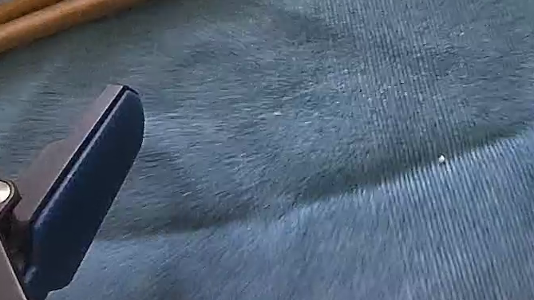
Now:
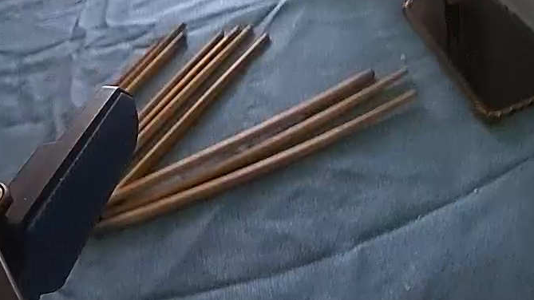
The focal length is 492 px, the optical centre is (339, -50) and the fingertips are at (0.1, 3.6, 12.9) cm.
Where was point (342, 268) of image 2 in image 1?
[259, 259]
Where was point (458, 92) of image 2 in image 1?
out of view
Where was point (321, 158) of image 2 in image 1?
out of view
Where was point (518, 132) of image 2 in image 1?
out of view
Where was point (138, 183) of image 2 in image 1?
out of view
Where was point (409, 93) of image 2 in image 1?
out of view
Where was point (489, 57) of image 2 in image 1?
out of view
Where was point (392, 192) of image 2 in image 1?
[392, 88]
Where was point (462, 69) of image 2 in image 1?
out of view
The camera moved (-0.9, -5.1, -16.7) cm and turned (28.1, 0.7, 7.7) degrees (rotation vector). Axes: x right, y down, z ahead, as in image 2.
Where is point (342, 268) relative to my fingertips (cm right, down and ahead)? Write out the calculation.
Match in image 1: (259, 259)
Lens distortion: large, but it has little effect on this depth
Without the rotation = (259, 259) rotated by (-28.1, -0.7, -7.7) degrees = (290, 831)
Shift in y = 831 - 268 = 563 px
Pixels from centre = 831 - (-50) = 881 px
Depth = (focal length × move down - pixels from centre × move ahead) / shift = (492 × (-5.1) - 881 × (-16.7)) / 563 = (-2509.2 - (-14712.7)) / 563 = 12203.5 / 563 = 21.7 cm
Right of the camera ≈ 0.1 cm
Down from the camera ≈ 16.6 cm
Offset = (right, down, depth) - fingertips = (0.1, 16.6, 21.7) - (0.1, 3.6, 12.9) = (0.0, 13.0, 8.8) cm
Between the fingers? no
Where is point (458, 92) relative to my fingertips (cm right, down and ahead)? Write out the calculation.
Match in image 1: out of view, so can't triangulate
Depth ≈ 34.0 cm
Right of the camera ≈ 8.6 cm
Down from the camera ≈ 10.4 cm
Offset = (right, down, depth) - fingertips = (8.6, 10.4, 34.0) - (0.1, 3.6, 12.9) = (8.5, 6.8, 21.1) cm
Between the fingers? no
